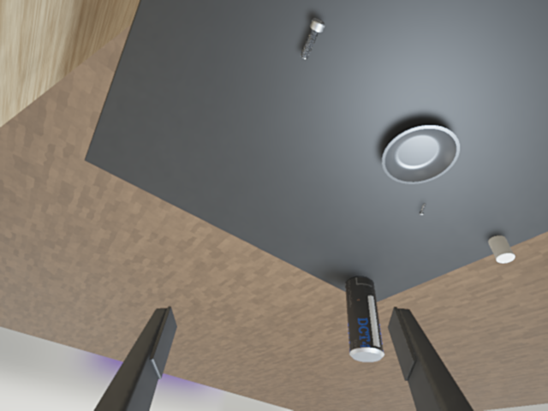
farther from lens, the can seen at x=363, y=320 or the bowl seen at x=420, y=154 - The can.
the cylinder seen at x=501, y=249 depth (from camera) - 449 mm.
foreground pick, pixel x=445, y=183 vs the bolt seen at x=312, y=36 - The bolt seen at x=312, y=36.
